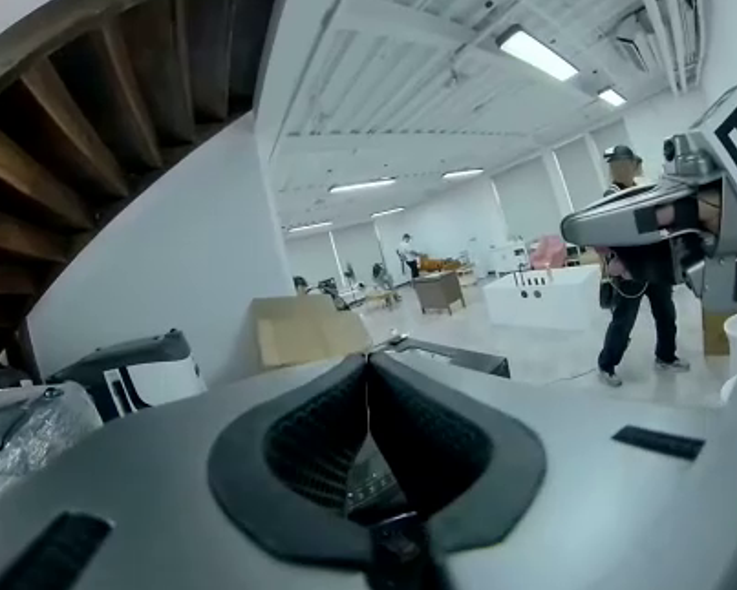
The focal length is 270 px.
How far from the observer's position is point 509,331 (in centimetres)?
357.3

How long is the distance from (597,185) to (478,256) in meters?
2.777

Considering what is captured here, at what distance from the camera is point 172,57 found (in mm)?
665

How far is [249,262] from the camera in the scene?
1.756m

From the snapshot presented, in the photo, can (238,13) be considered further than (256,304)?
No

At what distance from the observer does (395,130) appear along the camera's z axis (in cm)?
286.8

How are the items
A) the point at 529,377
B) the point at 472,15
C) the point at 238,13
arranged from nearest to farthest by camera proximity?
the point at 238,13 < the point at 472,15 < the point at 529,377

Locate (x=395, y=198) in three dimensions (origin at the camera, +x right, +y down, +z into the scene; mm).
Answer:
(552, -1873, 5113)

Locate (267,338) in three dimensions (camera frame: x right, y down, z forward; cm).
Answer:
(-47.6, 22.3, 130.2)

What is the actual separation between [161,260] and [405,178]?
4.039m

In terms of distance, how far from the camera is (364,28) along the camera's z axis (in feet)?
3.167

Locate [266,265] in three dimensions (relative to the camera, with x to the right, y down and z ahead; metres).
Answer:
(-0.705, -0.183, 1.824)

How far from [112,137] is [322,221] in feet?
14.600

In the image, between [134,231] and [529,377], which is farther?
[529,377]

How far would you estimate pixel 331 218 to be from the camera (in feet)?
17.152

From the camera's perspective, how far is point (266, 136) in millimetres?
1802

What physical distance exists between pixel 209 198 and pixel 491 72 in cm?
267.4

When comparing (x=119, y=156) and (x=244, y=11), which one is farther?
(x=119, y=156)

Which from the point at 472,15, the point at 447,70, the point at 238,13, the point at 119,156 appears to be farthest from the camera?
the point at 447,70

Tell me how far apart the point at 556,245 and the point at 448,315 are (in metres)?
2.410

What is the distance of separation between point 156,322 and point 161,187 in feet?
2.755

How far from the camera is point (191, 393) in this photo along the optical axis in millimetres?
1213

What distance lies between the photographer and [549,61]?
4.284 ft
